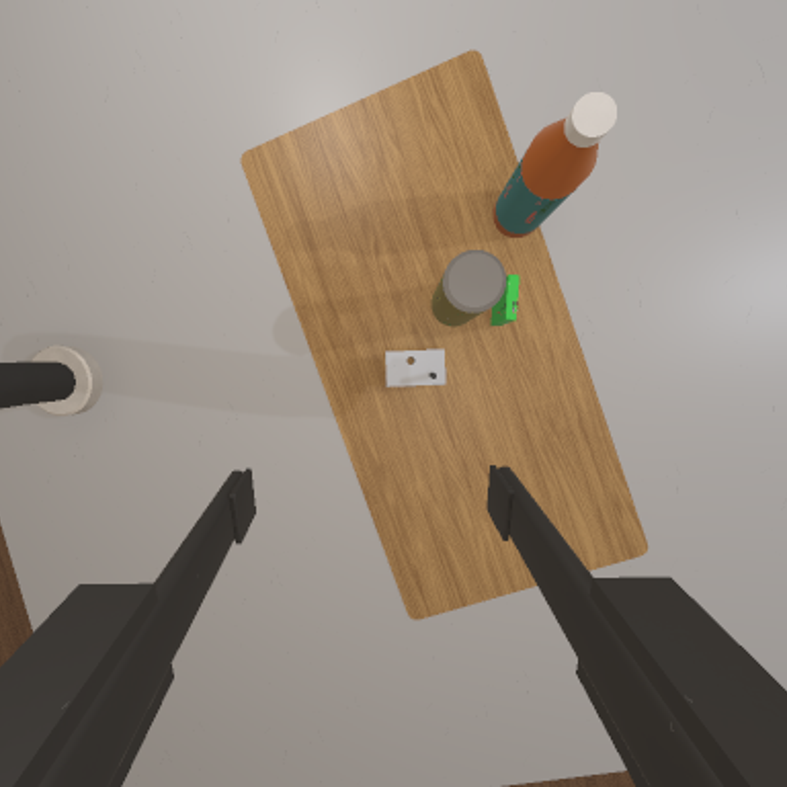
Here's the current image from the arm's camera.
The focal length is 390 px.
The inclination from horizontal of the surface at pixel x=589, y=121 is 1°.
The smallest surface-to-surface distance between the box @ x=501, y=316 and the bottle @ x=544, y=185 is 5.7 cm.
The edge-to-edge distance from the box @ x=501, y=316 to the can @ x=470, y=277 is 1.8 cm.
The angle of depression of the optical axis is 86°.
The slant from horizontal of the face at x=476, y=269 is 0°.
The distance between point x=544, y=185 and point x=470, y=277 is 9.8 cm.
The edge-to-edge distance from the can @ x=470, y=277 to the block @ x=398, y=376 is 2.9 cm.
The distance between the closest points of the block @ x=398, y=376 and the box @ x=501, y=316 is 6.4 cm.
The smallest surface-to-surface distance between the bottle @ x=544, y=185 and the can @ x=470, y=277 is 7.0 cm.
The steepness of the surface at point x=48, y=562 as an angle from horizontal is 0°.
